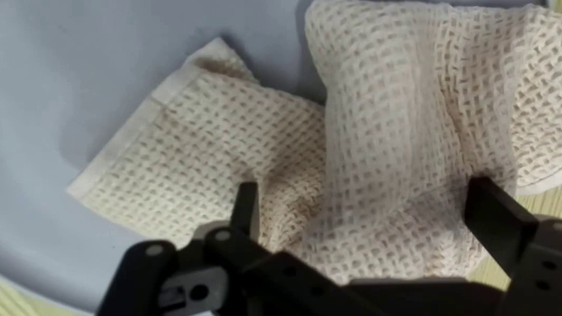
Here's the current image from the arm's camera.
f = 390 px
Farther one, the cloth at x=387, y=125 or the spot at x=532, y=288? The cloth at x=387, y=125
